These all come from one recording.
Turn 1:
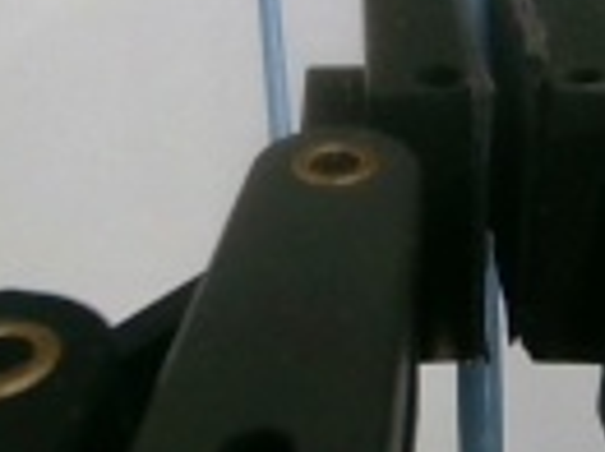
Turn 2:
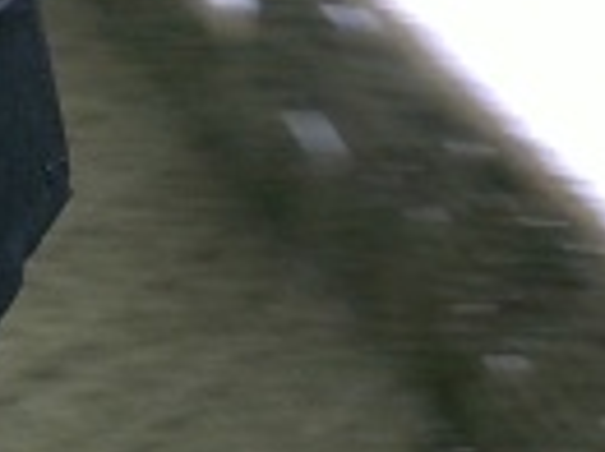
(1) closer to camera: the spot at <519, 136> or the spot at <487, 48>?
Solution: spot at <519, 136>
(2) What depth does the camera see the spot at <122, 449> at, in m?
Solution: 0.230
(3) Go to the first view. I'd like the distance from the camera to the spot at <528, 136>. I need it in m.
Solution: 0.086
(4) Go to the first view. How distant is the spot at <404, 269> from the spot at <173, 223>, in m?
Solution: 0.265
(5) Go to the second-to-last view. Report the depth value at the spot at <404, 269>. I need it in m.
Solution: 0.069
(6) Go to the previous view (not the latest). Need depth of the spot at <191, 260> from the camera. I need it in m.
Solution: 0.327
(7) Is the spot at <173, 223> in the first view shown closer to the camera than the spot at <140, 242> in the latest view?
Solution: no
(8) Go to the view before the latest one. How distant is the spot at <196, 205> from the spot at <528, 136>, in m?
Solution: 0.253
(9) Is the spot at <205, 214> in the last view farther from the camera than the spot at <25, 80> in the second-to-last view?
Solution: no
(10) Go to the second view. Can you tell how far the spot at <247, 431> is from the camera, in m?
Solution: 0.235
